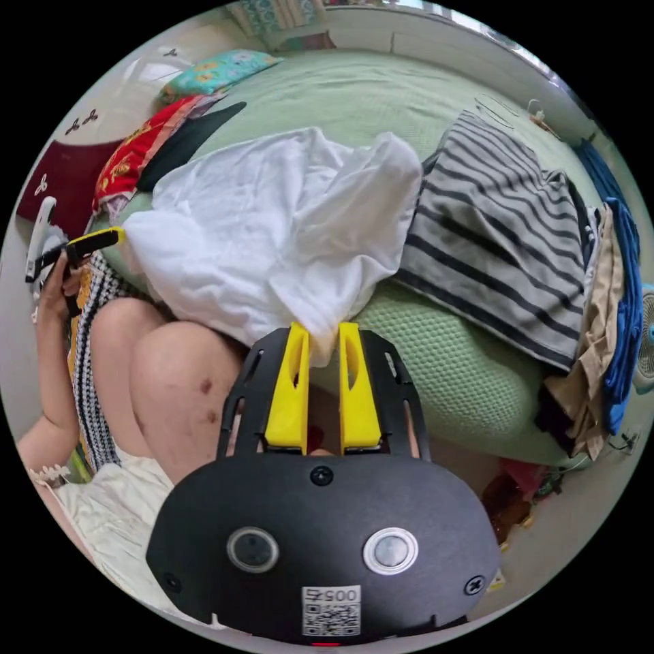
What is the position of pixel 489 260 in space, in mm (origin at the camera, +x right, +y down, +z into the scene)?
(155, -67, 139)

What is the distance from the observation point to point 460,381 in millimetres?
163

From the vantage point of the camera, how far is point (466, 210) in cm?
13.3

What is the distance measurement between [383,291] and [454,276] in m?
0.073

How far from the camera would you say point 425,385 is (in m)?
0.173

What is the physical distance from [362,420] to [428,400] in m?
0.149

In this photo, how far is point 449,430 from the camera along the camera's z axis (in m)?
0.182

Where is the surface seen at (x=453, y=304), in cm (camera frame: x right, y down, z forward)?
(12.1, -2.5, 16.3)

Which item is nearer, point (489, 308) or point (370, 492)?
point (370, 492)

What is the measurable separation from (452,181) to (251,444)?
0.262m

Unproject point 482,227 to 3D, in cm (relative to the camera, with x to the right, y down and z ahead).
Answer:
(14.7, -9.8, 13.2)

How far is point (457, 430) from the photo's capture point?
0.177 meters

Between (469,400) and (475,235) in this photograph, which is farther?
(469,400)

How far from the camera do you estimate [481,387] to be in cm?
15.8

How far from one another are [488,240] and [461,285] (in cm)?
5.5

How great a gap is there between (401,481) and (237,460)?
4.9 centimetres

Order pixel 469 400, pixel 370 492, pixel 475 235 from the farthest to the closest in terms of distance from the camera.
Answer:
pixel 469 400
pixel 475 235
pixel 370 492

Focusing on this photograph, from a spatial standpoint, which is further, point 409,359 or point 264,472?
point 409,359

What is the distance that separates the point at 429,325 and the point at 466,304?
0.144 feet

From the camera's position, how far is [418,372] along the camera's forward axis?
0.569 ft

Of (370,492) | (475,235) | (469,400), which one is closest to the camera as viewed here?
(370,492)

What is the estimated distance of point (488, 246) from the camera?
13.5 cm

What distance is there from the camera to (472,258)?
147 mm
